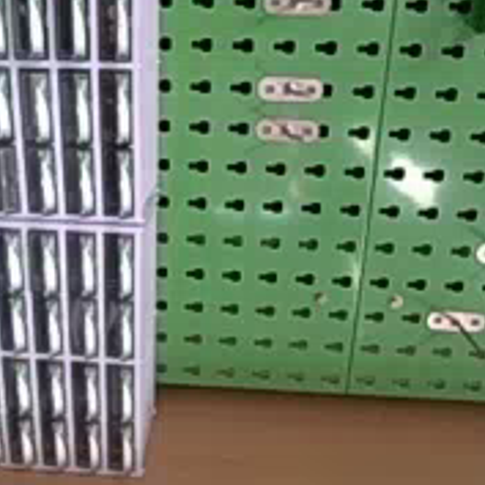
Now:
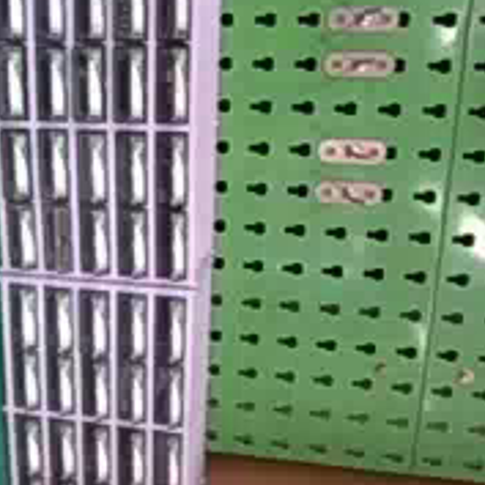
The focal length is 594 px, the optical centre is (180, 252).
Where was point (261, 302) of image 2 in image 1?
[205, 239]
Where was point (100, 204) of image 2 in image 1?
[45, 143]
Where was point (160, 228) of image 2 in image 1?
[106, 167]
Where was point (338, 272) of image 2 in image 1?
[278, 207]
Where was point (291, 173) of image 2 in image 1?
[233, 111]
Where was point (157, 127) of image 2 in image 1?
[101, 65]
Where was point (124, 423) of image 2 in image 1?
[77, 358]
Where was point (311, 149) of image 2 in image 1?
[251, 87]
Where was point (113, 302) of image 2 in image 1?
[62, 241]
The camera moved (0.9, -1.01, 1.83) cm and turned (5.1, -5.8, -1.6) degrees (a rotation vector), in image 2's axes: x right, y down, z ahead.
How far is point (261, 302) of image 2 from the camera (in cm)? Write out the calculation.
In image 1: (205, 239)
Lens distortion: small
With the camera's turn undone = (205, 239) rotated by (-5.1, 5.8, 1.6) degrees = (265, 294)
Disparity in y = 294 - 302 = -8 px, too small to triangulate
Estimated depth ≈ 76.8 cm
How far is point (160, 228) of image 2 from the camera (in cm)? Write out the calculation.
In image 1: (106, 167)
Lens distortion: small
With the camera's turn undone = (106, 167) rotated by (-5.1, 5.8, 1.6) degrees = (169, 220)
Disparity in x = 169 - 160 = 9 px, too small to triangulate
Estimated depth ≈ 61.5 cm
